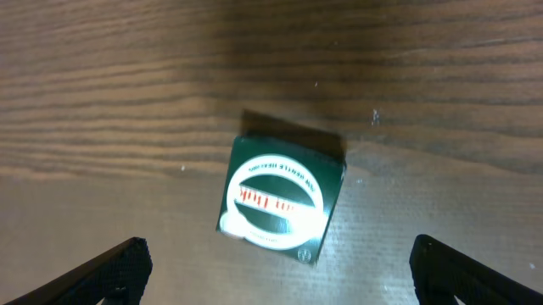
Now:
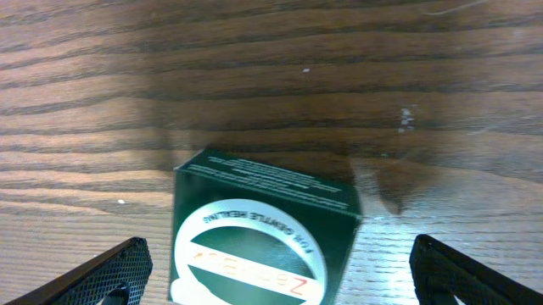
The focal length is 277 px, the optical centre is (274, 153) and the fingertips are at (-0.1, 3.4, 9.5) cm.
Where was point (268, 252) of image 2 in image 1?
[288, 191]
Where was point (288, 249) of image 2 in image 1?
[301, 189]
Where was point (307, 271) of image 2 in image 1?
[312, 203]
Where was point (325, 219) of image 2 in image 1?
[324, 168]
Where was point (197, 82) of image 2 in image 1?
[247, 89]
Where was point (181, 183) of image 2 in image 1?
[235, 147]
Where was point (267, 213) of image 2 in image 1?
[290, 165]
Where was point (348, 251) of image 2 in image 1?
[338, 191]
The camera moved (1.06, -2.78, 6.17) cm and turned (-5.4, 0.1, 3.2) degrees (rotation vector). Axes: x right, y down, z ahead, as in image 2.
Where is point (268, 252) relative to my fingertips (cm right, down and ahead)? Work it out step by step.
Same point in image 1: (288, 191)
Lens distortion: small
With the camera's turn undone = (288, 191) rotated by (5.4, -0.1, -3.2) degrees = (289, 164)
Shift in y = 164 − 252 = -88 px
Pixels from centre = 164 − 153 = 11 px
Depth = (focal length × move down − pixels from centre × move ahead) ÷ shift = (277 × (-2.78) − 11 × 6.17) ÷ (-88) = (-770.06 − 67.87) ÷ (-88) = -837.93 ÷ (-88) = 9.5 cm
Right of the camera = (x − centre x) × depth ÷ focal length = (268 − 274) × 9.5 ÷ 277 = -0.2 cm
Down from the camera = (y − centre y) × depth ÷ focal length = (252 − 153) × 9.5 ÷ 277 = 3.4 cm
From the fingertips = (right, down, depth) − fingertips = (-0.2, 3.4, 9.5) − (-0.1, 3.4, 9.5) = (-0.1, 0.0, 0.0) cm
Between the fingers? yes
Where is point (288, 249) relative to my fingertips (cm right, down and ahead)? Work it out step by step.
Same point in image 1: (301, 189)
Lens distortion: small
With the camera's turn undone = (301, 189) rotated by (5.4, -0.1, -3.2) degrees = (302, 161)
Shift in y = 161 − 249 = -88 px
Pixels from centre = 161 − 153 = 8 px
Depth = (focal length × move down − pixels from centre × move ahead) ÷ shift = (277 × (-2.78) − 8 × 6.17) ÷ (-88) = (-770.06 − 49.36) ÷ (-88) = -819.42 ÷ (-88) = 9.3 cm
Right of the camera = (x − centre x) × depth ÷ focal length = (288 − 274) × 9.3 ÷ 277 = 0.5 cm
Down from the camera = (y − centre y) × depth ÷ focal length = (249 − 153) × 9.3 ÷ 277 = 3.2 cm
From the fingertips = (right, down, depth) − fingertips = (0.5, 3.2, 9.3) − (-0.1, 3.4, 9.5) = (0.6, -0.2, -0.2) cm
Between the fingers? yes
